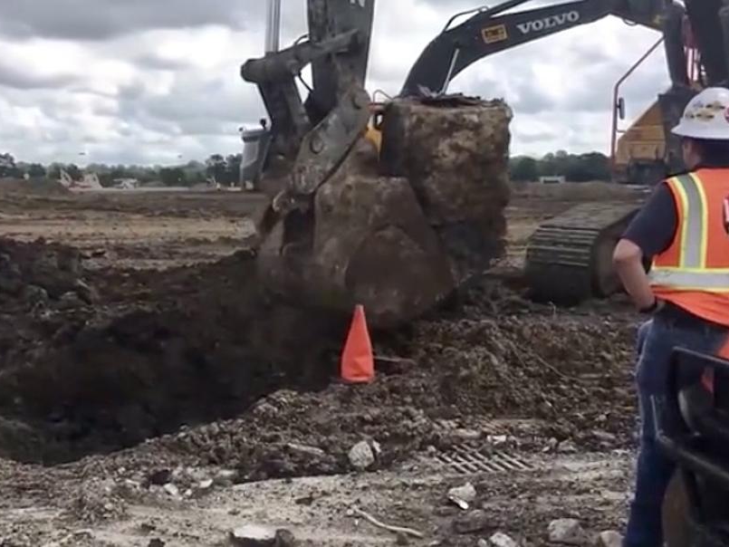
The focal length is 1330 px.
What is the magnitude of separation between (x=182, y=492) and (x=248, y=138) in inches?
168

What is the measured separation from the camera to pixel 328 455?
21.4 ft

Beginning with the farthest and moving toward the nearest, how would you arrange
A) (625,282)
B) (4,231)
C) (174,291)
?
(4,231) > (174,291) > (625,282)

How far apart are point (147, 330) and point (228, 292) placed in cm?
70

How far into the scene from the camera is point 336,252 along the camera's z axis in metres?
8.68

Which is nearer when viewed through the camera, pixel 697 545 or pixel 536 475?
pixel 697 545

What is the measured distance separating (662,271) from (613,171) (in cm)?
1621

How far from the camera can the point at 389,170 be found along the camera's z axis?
355 inches

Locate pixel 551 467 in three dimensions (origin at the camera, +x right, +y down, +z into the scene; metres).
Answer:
(0.91, 0.95, 6.49)

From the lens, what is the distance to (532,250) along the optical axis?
37.9ft

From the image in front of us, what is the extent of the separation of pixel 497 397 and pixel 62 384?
3.17m

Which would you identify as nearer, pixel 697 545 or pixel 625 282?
pixel 697 545

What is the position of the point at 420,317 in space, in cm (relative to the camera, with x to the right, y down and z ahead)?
(39, 31, 930)

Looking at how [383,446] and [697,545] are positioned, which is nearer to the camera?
[697,545]

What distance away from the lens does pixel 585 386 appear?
8082 mm

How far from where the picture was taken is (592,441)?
22.8 feet

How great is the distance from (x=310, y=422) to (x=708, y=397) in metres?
3.43

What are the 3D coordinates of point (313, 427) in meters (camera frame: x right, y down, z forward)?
(-0.27, 0.80, 6.98)

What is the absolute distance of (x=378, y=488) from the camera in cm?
612

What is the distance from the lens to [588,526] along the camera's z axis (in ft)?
18.3

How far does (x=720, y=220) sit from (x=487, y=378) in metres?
3.60

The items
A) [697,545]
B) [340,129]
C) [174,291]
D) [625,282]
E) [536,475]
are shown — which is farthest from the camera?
[174,291]

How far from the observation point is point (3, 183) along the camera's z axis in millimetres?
36251
